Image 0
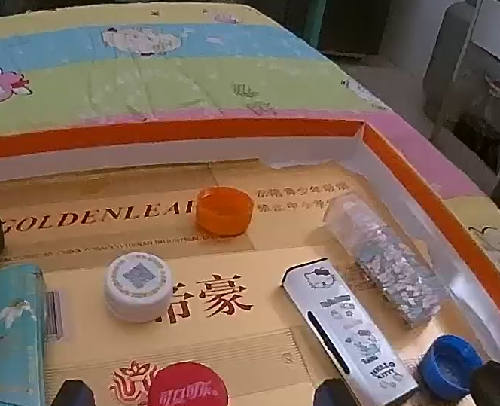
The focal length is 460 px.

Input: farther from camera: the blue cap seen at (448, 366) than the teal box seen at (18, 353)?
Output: yes
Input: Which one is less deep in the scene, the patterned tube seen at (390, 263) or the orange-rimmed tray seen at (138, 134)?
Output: the patterned tube
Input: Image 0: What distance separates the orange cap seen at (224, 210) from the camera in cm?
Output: 25 cm
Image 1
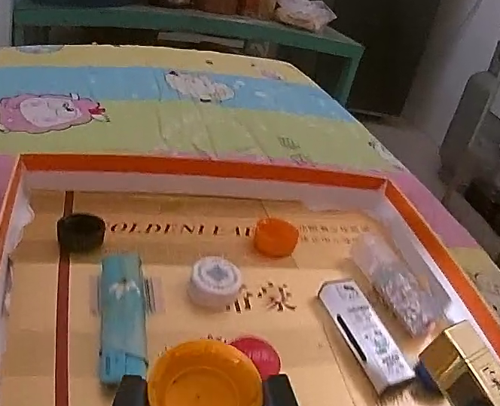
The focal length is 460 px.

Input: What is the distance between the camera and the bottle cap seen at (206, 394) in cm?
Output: 12 cm
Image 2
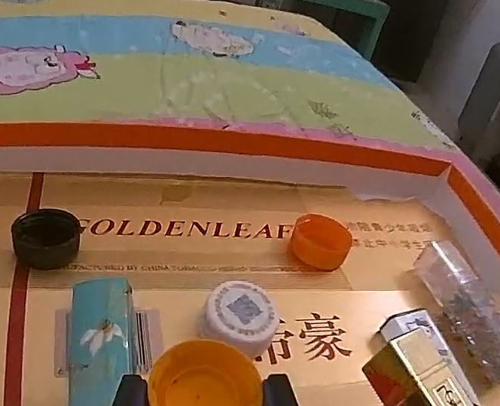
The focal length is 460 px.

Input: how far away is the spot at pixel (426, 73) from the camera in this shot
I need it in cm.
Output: 228 cm
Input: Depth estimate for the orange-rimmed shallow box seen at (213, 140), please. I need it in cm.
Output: 25 cm
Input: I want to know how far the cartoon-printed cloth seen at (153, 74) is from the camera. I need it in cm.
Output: 37 cm
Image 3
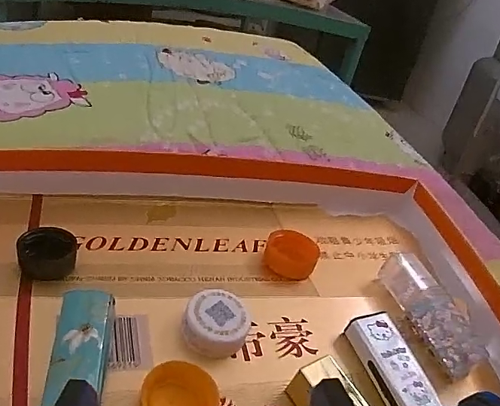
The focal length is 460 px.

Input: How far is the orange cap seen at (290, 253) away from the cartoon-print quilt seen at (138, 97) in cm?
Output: 23 cm
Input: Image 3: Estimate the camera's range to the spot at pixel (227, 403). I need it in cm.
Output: 18 cm
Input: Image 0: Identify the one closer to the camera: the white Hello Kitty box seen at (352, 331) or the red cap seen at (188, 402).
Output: the red cap
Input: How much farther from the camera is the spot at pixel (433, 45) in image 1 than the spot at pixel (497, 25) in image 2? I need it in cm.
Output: 40 cm
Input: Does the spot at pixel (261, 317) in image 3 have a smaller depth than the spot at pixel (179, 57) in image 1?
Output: yes
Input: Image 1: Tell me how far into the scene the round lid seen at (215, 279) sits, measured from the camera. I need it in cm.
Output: 25 cm
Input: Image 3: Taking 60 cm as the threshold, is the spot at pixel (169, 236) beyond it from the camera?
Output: no
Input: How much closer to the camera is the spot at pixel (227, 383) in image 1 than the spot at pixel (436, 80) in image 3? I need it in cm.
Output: 208 cm
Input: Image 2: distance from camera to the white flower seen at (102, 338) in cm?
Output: 15 cm
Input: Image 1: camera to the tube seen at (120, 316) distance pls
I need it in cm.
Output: 22 cm
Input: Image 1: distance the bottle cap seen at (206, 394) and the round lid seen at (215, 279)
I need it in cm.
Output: 14 cm
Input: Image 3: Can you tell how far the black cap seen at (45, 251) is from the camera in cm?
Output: 21 cm
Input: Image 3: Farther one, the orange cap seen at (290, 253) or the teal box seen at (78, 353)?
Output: the orange cap
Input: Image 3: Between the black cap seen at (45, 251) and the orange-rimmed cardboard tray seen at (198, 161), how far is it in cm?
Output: 11 cm
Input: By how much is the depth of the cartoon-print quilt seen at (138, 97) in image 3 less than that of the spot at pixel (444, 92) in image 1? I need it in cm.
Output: 181 cm
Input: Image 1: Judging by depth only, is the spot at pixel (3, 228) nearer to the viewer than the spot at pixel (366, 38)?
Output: yes
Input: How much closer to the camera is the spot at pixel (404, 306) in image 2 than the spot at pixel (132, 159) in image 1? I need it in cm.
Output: 10 cm
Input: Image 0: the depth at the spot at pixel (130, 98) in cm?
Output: 36 cm
